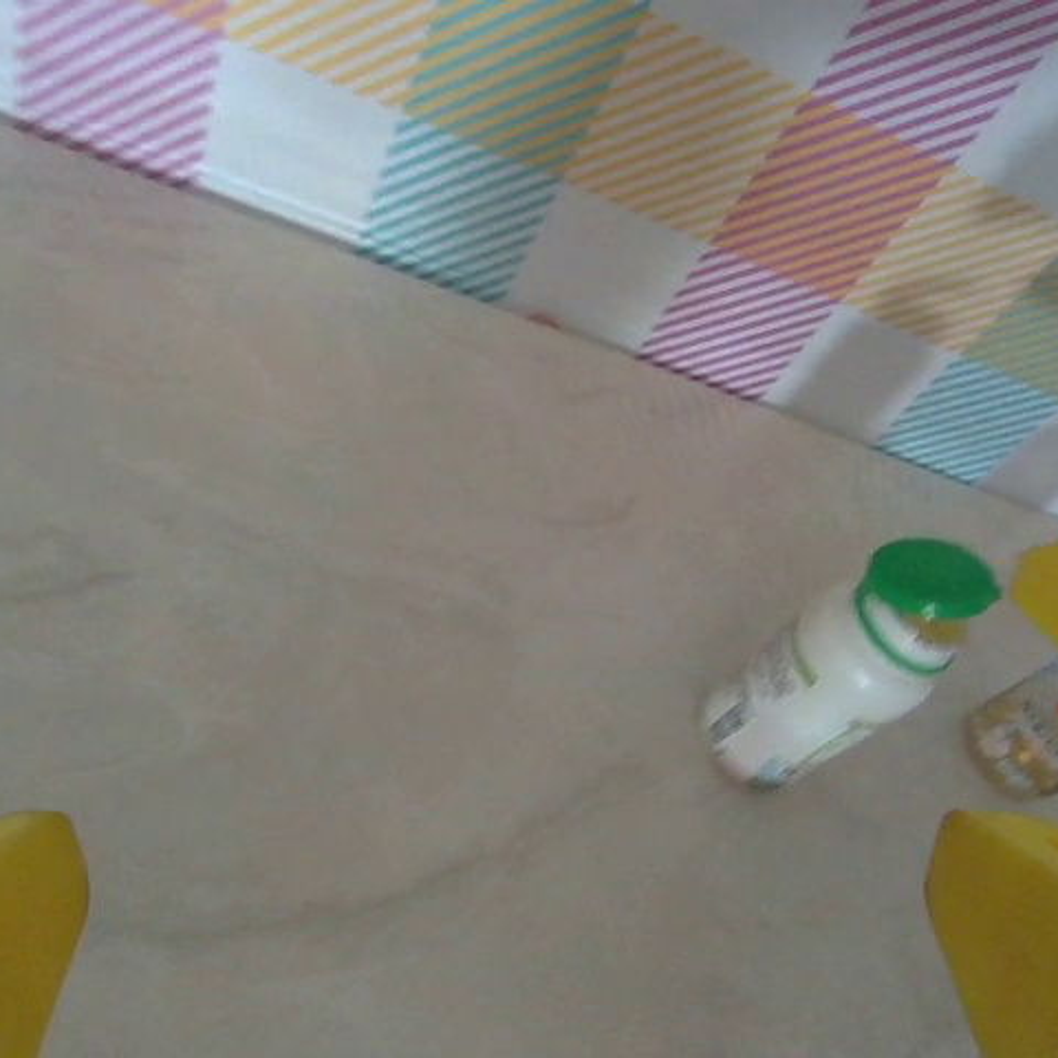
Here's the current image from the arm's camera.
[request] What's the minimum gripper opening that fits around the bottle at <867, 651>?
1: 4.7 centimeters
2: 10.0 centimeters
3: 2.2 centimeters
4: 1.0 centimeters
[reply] 1
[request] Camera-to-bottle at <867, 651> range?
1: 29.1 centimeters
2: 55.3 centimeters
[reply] 1
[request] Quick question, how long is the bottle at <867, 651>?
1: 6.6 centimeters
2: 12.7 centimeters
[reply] 2
